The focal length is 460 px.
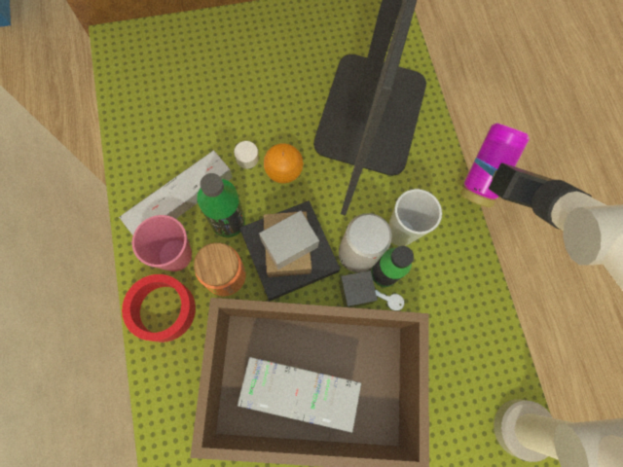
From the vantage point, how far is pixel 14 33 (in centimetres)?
178.6

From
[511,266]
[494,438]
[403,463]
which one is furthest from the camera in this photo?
[511,266]

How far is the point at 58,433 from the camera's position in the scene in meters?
0.95

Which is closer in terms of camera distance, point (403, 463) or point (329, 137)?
point (403, 463)

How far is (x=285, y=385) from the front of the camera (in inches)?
24.21

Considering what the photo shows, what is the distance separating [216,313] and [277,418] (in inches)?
8.04

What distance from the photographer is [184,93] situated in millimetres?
842

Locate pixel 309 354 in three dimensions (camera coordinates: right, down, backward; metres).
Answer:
(-0.004, 0.191, -0.723)

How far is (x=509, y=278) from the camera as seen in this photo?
160.1 cm

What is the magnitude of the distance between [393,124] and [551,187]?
331 millimetres

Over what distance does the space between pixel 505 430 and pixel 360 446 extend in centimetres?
21.5

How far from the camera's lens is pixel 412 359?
0.65 meters

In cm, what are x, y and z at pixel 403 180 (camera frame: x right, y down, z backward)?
(16.3, -9.4, -81.4)

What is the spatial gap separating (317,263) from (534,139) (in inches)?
54.54

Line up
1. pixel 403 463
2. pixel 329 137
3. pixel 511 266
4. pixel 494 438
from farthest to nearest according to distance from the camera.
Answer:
1. pixel 511 266
2. pixel 329 137
3. pixel 494 438
4. pixel 403 463

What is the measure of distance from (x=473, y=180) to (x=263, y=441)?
1.665 ft

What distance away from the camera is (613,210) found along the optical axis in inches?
18.97

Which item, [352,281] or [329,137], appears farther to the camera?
[329,137]

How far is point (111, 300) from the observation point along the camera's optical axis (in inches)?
55.19

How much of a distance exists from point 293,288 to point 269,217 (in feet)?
0.39

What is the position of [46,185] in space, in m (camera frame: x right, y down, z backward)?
(-0.649, -0.118, -1.121)

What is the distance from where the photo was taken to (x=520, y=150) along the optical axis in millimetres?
702

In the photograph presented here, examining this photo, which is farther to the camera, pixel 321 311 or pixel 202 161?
pixel 202 161
